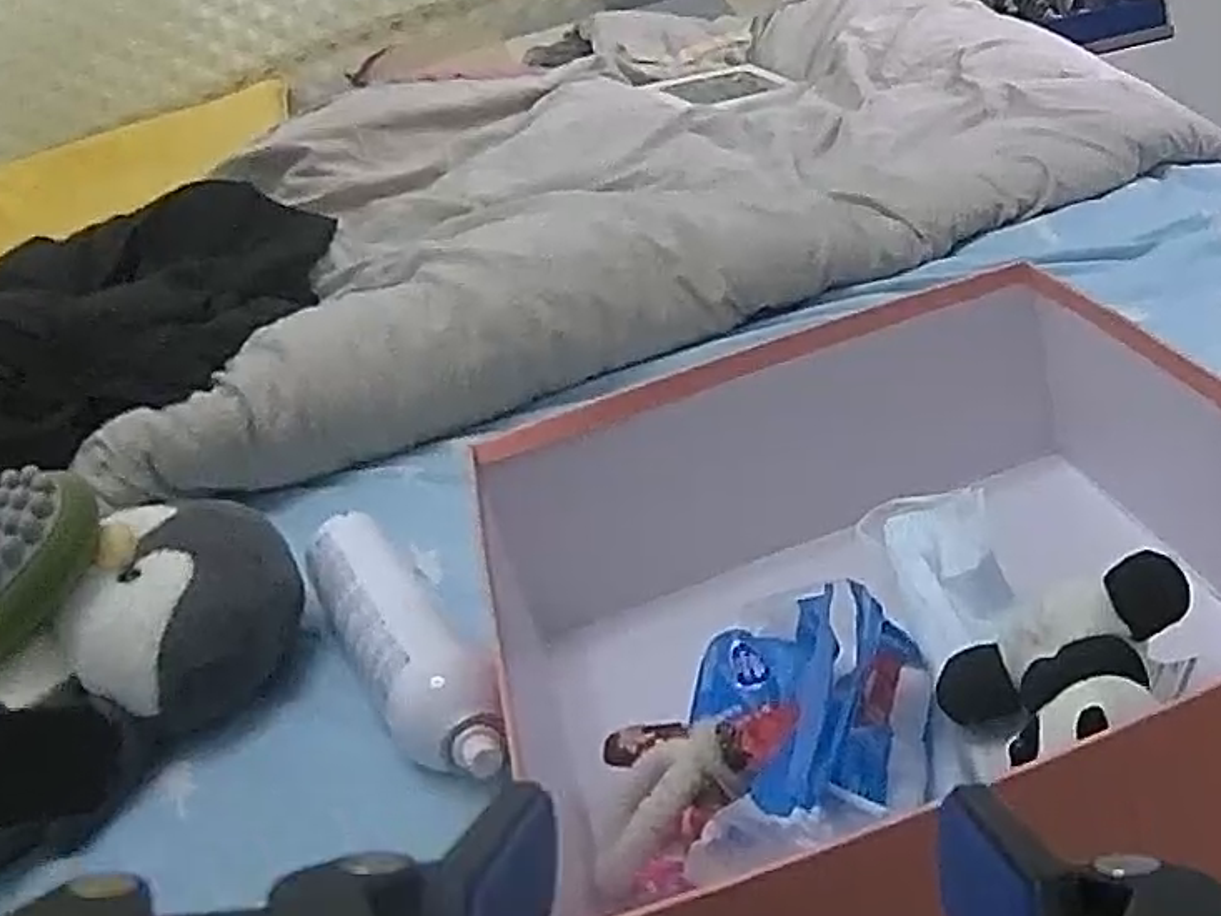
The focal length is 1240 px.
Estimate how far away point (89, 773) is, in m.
0.177
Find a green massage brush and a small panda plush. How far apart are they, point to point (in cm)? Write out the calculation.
Green massage brush: pixel (17, 548), depth ≈ 57.7 cm
Small panda plush: pixel (1061, 668), depth ≈ 42.5 cm
Difference across the image ≈ 50.1 cm
Depth difference = 57.7 - 42.5 = 15.2 cm
Total distance = √(difference across the image² + depth difference²) = √(50.1² + 15.2²) = 52.4 cm
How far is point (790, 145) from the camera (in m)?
1.126
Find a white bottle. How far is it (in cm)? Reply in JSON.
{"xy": [423, 677], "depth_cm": 57.1}
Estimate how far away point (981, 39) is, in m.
1.267
